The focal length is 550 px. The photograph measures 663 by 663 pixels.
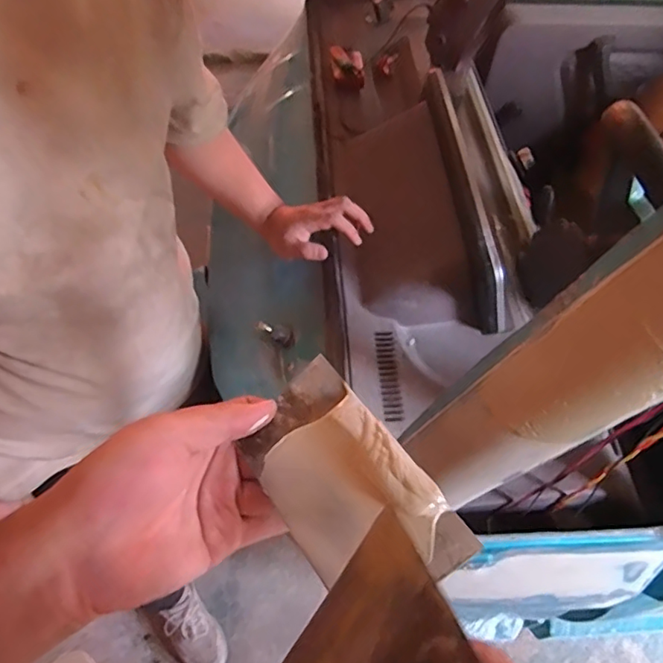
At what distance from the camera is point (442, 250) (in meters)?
0.696

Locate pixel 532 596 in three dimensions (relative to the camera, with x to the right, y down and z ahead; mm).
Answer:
(242, 319, 663)

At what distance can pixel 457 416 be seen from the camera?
1.130ft

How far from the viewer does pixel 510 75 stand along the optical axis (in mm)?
1390

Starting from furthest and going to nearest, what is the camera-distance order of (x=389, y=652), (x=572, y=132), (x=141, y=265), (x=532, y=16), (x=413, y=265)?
(x=572, y=132) > (x=532, y=16) > (x=413, y=265) > (x=141, y=265) > (x=389, y=652)

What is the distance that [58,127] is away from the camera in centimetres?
47.5

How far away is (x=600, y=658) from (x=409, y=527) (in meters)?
1.501

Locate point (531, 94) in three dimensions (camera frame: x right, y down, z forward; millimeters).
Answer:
(519, -614, 1427)

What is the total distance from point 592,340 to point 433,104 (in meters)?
0.654

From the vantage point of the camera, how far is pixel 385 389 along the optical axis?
65.8cm

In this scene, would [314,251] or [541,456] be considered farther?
[314,251]

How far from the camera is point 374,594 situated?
206mm

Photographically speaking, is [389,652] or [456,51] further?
[456,51]

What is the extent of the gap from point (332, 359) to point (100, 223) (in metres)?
0.309

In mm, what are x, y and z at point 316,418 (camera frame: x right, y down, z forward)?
(-9, 51, 321)

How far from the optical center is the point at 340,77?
1017 mm

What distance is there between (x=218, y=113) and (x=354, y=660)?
28.50 inches

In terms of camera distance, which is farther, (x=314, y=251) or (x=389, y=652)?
(x=314, y=251)

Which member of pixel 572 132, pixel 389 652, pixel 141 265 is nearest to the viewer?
pixel 389 652

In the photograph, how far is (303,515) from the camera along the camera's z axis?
29.0cm

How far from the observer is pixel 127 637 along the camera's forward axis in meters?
1.358

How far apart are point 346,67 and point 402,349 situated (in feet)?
2.018

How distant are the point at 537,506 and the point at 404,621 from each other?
17.86 inches
